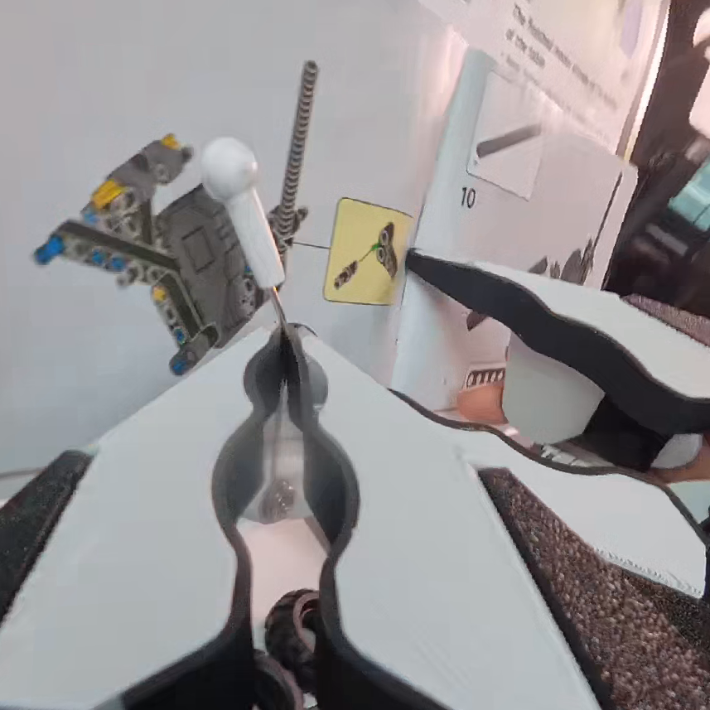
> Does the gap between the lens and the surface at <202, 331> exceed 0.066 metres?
yes
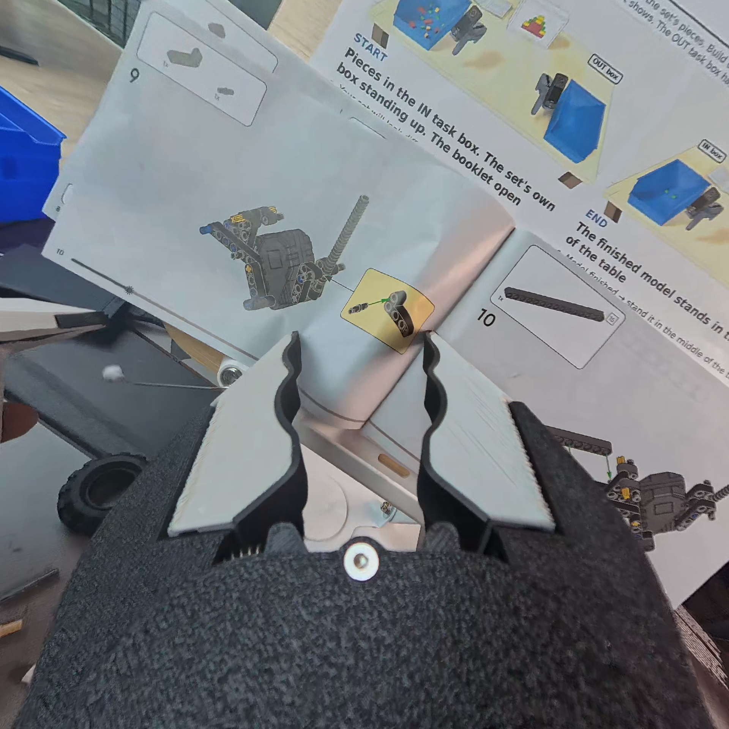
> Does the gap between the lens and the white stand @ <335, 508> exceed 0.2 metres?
yes
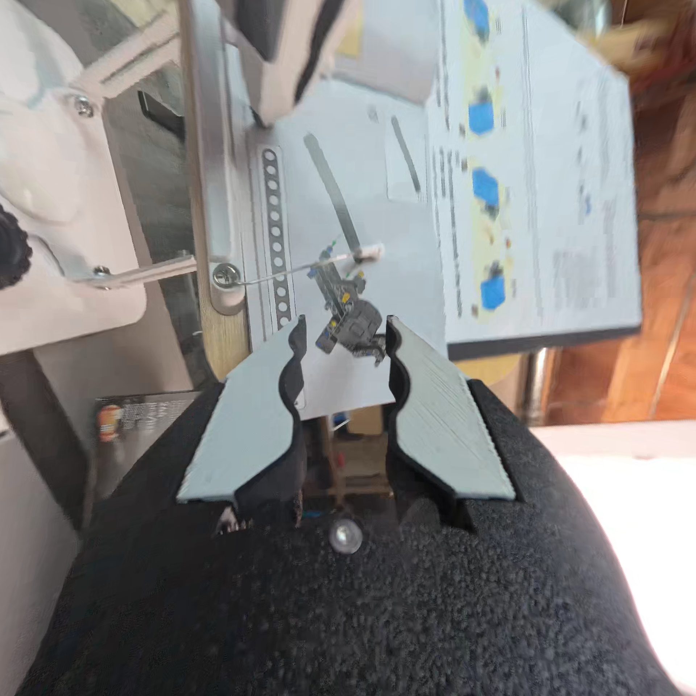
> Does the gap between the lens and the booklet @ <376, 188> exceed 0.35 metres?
no
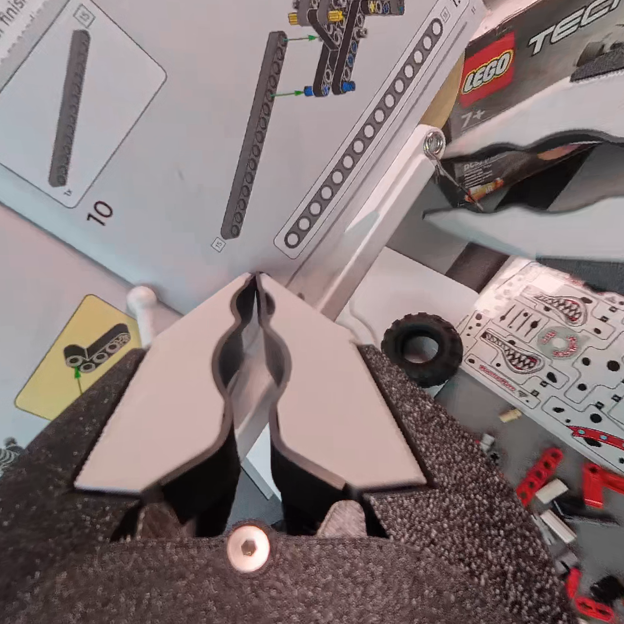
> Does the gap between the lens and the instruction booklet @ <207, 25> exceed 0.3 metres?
no
